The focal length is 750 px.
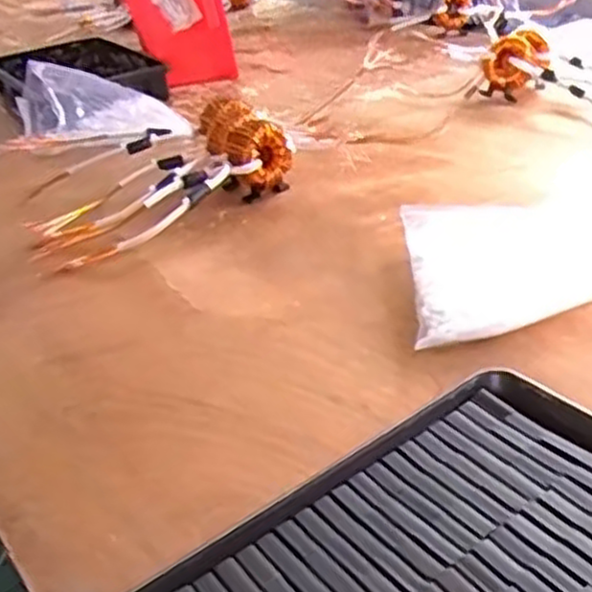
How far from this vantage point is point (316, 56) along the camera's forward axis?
1527 mm

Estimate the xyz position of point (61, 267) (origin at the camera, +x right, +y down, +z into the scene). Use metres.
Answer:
(-0.249, -0.029, 0.840)

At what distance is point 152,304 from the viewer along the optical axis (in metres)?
0.752

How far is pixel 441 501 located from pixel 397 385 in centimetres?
15.5

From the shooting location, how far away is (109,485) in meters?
0.546

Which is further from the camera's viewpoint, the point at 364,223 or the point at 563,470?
the point at 364,223

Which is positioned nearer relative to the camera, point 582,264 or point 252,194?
point 582,264

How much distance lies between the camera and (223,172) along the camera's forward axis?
912 millimetres

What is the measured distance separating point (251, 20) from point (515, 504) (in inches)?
64.79

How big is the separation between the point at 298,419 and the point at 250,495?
0.080 metres

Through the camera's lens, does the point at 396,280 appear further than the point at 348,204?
No

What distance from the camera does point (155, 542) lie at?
50.5 cm

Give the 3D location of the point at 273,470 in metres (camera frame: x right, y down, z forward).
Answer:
(-0.016, 0.127, 0.543)

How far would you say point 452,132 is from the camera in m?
1.056

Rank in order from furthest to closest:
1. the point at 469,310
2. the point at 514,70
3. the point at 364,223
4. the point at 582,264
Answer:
the point at 514,70 → the point at 364,223 → the point at 582,264 → the point at 469,310

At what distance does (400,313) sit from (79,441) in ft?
0.961

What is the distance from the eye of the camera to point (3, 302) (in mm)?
807

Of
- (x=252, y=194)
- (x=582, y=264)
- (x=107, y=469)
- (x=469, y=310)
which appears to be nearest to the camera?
(x=107, y=469)

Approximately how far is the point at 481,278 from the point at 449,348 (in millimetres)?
93

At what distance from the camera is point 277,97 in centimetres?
133.7

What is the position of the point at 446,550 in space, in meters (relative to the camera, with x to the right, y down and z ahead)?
(0.090, 0.152, 0.435)

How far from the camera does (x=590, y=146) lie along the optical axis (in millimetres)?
989

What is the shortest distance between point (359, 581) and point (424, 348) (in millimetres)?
248
